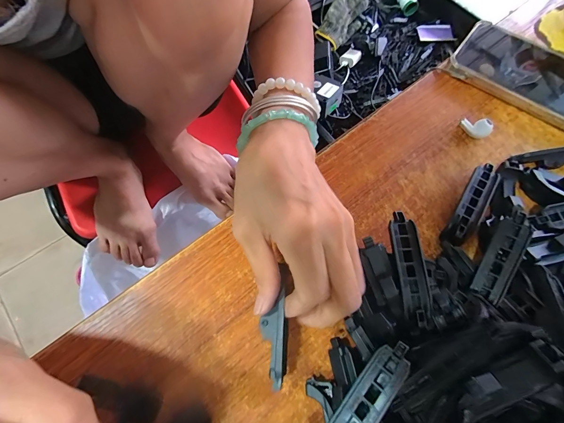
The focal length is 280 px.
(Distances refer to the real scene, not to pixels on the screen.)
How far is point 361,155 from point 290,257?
5.58 inches

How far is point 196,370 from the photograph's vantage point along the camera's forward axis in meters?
0.183

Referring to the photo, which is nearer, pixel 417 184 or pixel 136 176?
pixel 417 184

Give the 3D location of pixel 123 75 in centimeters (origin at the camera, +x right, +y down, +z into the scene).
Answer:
(-12.9, -11.1, 22.9)

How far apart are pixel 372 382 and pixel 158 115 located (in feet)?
1.019

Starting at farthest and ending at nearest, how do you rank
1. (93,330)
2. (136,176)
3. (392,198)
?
(136,176), (392,198), (93,330)

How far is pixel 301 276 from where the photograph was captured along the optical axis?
145 mm

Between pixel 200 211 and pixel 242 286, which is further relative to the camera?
pixel 200 211

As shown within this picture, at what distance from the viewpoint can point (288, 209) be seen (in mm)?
145

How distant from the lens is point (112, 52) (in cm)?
20.5

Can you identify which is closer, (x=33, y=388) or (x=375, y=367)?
(x=33, y=388)

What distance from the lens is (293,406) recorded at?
176 mm

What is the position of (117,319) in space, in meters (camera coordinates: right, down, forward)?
(-0.113, 0.074, 0.192)

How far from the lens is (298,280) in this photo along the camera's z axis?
147 mm

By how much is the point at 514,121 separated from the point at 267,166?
255 millimetres

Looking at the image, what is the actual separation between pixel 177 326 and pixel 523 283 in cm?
23.8

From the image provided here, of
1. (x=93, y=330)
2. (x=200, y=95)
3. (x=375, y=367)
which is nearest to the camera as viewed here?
(x=375, y=367)

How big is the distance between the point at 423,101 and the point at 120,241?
0.417 metres

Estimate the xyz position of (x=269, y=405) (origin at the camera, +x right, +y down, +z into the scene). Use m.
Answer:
(-0.008, 0.121, 0.176)

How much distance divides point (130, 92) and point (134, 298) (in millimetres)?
182

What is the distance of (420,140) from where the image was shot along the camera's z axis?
0.253 m

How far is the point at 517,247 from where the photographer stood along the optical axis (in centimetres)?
18.4

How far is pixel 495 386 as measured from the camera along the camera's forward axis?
14.3cm
